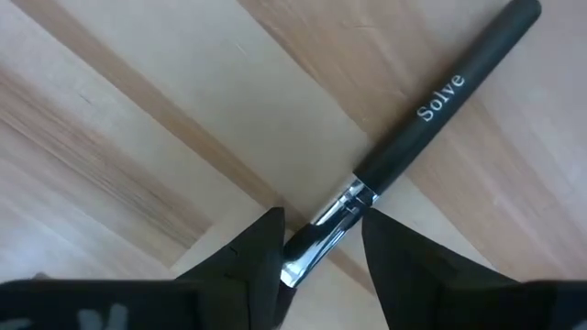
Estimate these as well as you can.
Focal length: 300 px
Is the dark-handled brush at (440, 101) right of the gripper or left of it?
Right.

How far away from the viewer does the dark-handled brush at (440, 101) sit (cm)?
Depth: 9.2 cm.

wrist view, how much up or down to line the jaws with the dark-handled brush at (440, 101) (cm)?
A correction of 4.2 cm up.

